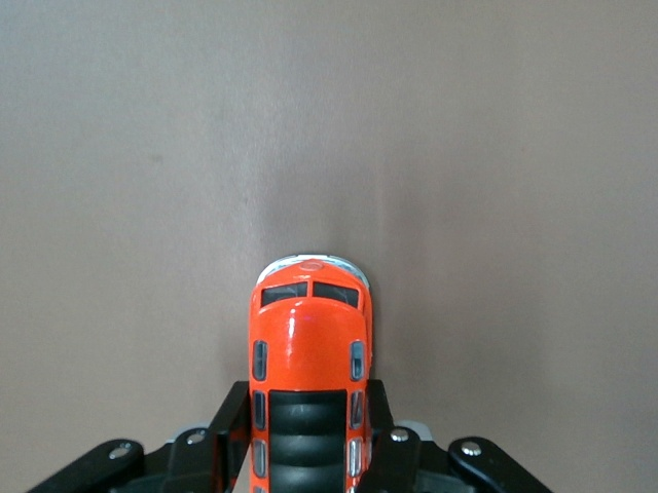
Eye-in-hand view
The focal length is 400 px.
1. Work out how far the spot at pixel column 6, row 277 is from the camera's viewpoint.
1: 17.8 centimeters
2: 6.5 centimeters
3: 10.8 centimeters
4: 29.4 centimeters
1
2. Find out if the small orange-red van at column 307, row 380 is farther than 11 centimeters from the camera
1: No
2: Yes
2
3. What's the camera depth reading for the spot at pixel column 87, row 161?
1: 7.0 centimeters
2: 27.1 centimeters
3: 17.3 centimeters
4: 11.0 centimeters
3
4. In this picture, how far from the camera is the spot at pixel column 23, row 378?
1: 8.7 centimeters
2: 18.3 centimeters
2
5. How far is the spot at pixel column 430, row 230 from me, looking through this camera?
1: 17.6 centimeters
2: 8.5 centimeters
1
